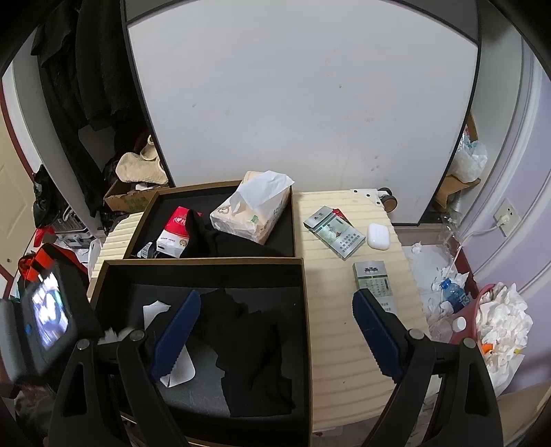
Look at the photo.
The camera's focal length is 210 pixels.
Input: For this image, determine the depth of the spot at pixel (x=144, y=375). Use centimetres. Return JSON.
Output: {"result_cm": 4.7}
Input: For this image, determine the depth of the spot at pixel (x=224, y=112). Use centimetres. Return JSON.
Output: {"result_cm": 33.9}
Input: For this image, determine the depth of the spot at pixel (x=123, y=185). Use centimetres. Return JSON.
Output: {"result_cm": 69.1}
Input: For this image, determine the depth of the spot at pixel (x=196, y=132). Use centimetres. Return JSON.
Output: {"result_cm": 36.8}
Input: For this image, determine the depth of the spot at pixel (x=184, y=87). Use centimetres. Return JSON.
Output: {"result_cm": 29.2}
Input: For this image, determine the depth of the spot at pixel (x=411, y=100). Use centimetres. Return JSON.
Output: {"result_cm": 28.1}
